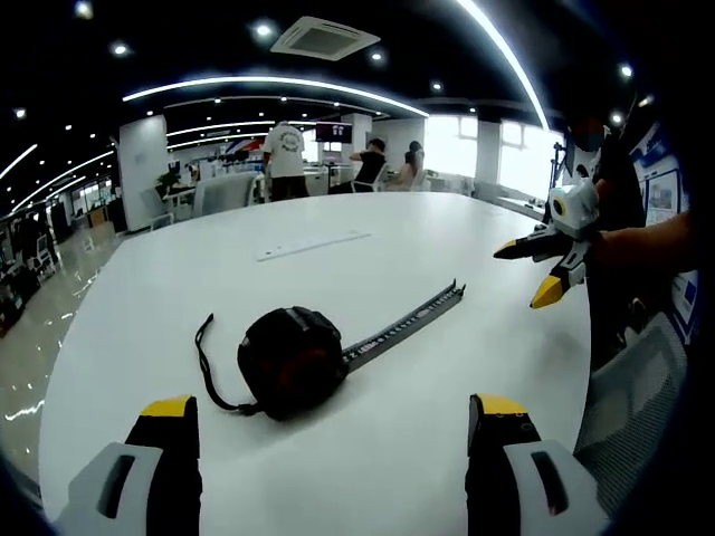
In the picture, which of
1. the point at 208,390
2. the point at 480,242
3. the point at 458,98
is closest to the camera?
the point at 208,390

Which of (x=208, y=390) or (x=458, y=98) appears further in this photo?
(x=458, y=98)

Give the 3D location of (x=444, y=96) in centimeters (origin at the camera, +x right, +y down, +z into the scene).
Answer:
(222.2, -408.7, 368.3)

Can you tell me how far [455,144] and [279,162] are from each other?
14.269ft

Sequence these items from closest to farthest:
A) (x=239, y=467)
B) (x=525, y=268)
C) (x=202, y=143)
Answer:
(x=239, y=467) → (x=525, y=268) → (x=202, y=143)

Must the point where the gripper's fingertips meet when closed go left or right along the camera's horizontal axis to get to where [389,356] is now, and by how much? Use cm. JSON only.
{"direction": "right", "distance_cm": 4.6}

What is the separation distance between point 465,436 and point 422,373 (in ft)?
0.268

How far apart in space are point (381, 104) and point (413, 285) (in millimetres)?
6312

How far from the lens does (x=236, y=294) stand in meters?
0.341

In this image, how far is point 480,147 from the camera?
3971 mm

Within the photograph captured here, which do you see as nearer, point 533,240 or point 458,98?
point 533,240

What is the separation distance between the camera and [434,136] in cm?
485.7

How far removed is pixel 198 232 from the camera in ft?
2.052

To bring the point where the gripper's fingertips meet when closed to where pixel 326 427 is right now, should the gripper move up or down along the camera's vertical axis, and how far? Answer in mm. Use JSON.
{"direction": "down", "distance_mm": 62}

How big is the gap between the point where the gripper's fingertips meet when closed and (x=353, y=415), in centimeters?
8.8

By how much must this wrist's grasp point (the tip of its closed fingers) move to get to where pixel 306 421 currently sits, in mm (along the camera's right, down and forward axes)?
(-34, 59, 60)

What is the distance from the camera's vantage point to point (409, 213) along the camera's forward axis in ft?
2.667

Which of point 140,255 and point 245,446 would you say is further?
point 140,255

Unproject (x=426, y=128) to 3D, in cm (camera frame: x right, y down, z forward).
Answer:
(214.7, -396.2, 494.4)

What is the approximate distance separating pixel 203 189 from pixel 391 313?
1.021m

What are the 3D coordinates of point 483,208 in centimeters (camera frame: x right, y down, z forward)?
(79.1, -41.9, 113.0)

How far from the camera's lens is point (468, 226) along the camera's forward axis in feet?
2.388

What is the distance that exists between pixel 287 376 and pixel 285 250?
14.31 inches

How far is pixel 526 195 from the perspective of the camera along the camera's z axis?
3.434 m

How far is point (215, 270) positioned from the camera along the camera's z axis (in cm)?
40.6

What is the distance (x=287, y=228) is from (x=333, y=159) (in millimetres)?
5399

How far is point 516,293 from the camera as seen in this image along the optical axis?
356 mm
